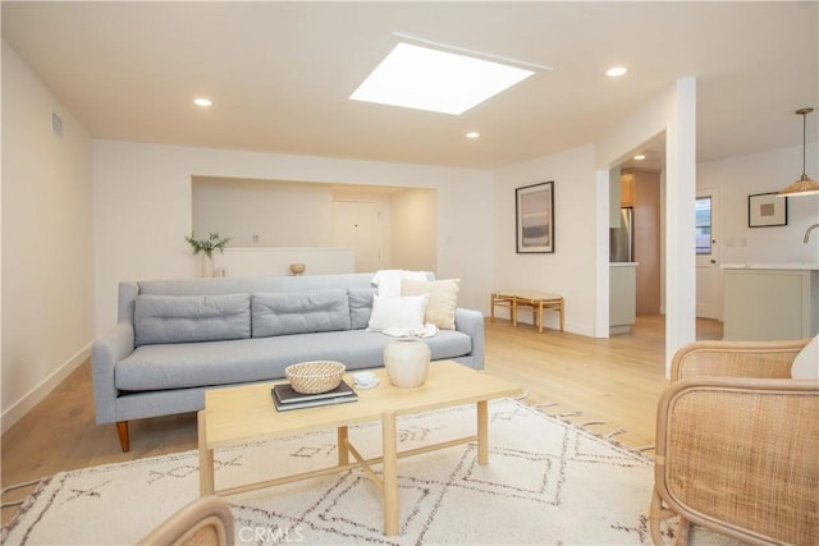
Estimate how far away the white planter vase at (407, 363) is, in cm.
183.1
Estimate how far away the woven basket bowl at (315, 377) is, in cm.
170.7
